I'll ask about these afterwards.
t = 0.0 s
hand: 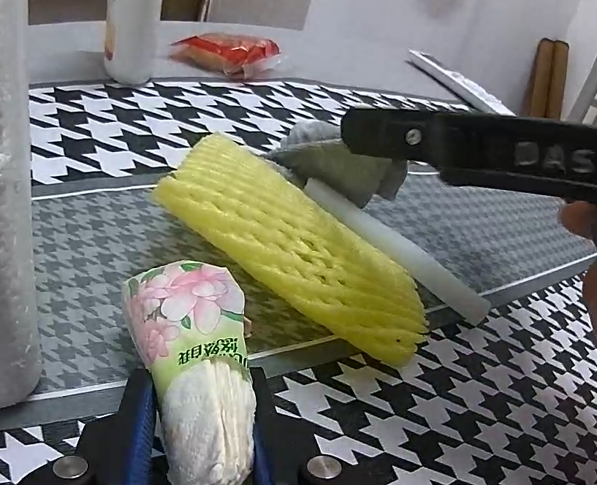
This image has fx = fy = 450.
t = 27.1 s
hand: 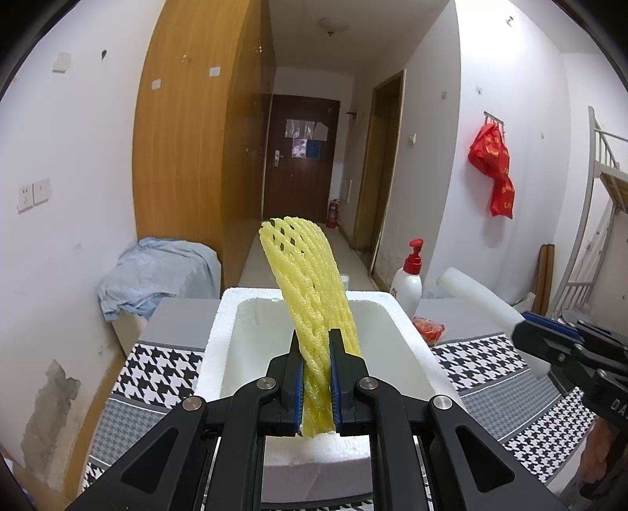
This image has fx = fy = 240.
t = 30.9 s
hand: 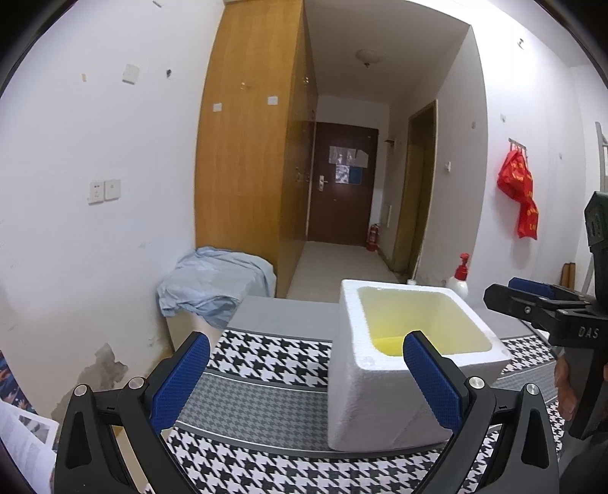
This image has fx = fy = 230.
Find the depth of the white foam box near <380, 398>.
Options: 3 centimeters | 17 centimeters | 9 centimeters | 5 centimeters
17 centimeters

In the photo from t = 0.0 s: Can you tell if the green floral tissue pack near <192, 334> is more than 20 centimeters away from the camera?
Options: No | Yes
No

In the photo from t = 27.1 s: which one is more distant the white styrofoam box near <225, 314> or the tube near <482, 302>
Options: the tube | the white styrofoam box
the white styrofoam box

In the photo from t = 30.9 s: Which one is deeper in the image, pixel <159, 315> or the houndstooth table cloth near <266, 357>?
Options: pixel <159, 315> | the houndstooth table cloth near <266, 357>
pixel <159, 315>

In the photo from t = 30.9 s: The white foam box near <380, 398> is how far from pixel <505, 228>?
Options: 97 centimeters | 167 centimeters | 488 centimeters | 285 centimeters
167 centimeters

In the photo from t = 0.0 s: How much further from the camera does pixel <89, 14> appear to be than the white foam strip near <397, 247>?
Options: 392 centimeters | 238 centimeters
238 centimeters

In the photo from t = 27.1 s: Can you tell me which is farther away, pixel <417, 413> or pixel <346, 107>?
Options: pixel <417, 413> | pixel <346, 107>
pixel <346, 107>

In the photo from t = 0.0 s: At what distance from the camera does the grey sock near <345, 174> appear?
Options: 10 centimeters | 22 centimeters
22 centimeters

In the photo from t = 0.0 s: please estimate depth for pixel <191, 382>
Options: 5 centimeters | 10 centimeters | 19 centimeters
10 centimeters

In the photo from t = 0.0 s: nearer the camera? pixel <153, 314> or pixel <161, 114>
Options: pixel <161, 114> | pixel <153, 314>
pixel <153, 314>

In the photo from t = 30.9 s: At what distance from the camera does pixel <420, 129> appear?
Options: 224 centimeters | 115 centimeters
224 centimeters

